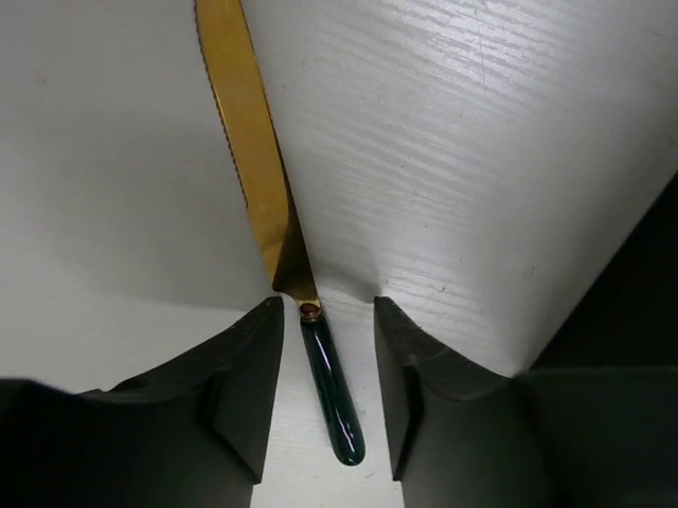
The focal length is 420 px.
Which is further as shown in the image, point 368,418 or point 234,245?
point 368,418

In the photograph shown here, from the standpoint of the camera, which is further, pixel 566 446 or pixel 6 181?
pixel 6 181

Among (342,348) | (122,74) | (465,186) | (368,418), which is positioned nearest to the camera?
(122,74)

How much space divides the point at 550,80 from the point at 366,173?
0.201 feet

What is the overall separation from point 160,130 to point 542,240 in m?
0.132

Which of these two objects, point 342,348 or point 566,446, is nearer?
point 566,446

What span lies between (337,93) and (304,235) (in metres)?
0.046

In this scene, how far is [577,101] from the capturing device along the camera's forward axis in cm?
12.6

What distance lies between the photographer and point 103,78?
11.0cm

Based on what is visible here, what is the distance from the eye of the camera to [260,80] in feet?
0.374

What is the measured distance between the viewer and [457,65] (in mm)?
118

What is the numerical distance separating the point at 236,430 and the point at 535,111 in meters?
0.122

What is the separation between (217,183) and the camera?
0.417 feet

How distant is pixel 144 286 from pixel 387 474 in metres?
0.148

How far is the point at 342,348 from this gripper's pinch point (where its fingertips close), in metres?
0.024

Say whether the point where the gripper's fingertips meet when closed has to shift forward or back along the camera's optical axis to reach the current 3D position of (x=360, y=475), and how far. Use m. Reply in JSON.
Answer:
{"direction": "forward", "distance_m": 0.054}

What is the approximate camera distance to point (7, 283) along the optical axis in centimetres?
13.5

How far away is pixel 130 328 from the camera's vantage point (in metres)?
0.149

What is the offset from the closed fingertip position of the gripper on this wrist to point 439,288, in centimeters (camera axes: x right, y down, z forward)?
(4.2, -0.6, 0.5)

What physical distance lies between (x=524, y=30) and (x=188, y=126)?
99 mm

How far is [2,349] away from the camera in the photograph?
14.7cm

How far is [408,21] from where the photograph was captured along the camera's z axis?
112 millimetres

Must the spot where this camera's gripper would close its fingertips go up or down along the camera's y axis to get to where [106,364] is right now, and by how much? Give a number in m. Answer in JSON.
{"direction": "down", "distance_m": 0.023}

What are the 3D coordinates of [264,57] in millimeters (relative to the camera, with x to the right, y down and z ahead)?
(-21, -55, 112)

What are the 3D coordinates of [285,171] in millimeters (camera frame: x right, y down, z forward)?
(-17, -27, 128)

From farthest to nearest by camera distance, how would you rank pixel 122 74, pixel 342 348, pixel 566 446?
pixel 342 348
pixel 122 74
pixel 566 446

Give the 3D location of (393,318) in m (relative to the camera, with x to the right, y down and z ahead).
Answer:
(0.014, 0.016, 0.115)
